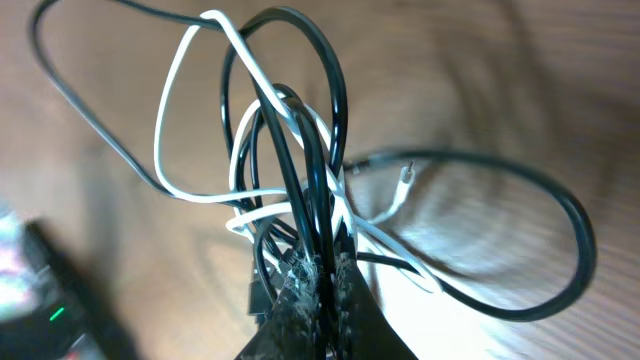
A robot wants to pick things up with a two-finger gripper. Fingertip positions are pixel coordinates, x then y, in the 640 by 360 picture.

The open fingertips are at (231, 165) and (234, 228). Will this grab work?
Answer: Yes

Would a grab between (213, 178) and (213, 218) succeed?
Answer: Yes

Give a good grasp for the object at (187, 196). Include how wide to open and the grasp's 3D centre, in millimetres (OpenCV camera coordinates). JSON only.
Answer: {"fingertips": [[207, 229], [213, 167]], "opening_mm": 48, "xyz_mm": [-81, 15, 247]}

